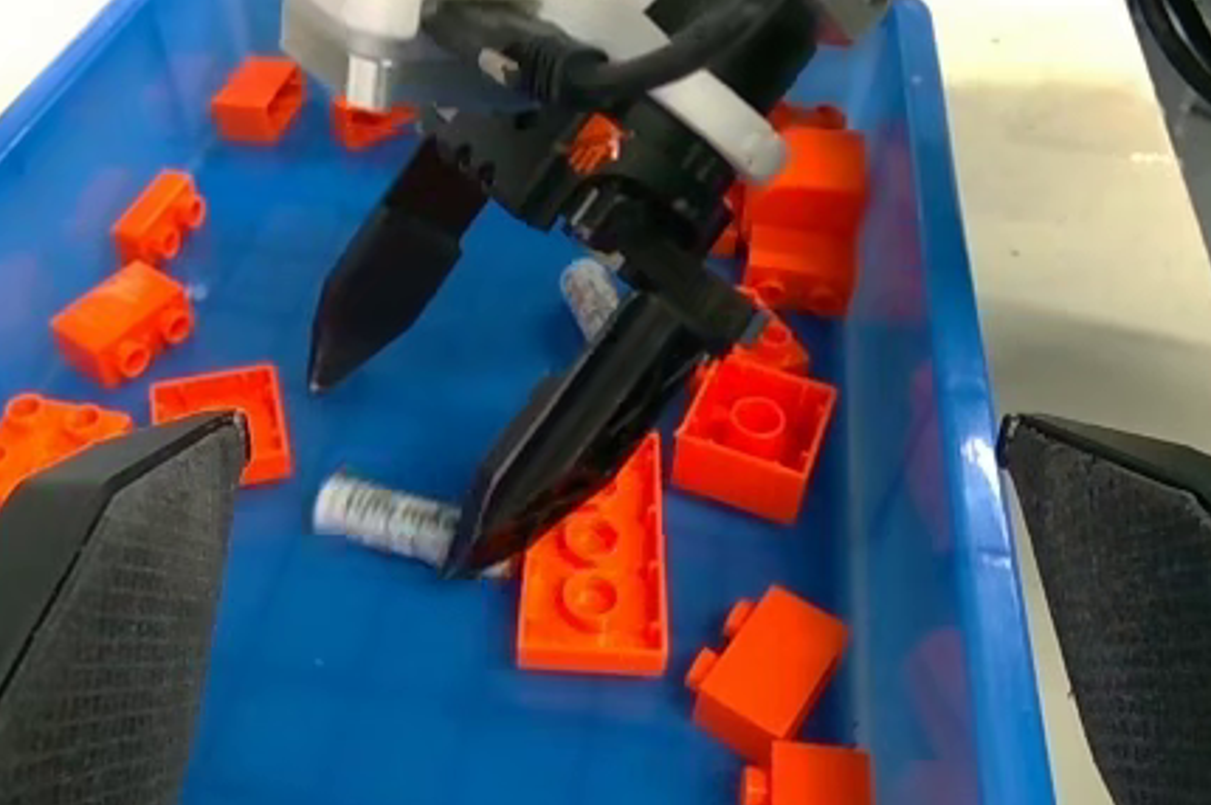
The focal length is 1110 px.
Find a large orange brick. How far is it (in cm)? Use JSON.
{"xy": [595, 578], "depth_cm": 22.8}
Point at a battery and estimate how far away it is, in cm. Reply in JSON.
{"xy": [378, 516], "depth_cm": 24.5}
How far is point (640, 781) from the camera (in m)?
0.211
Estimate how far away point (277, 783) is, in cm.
21.0
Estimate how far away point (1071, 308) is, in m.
0.324
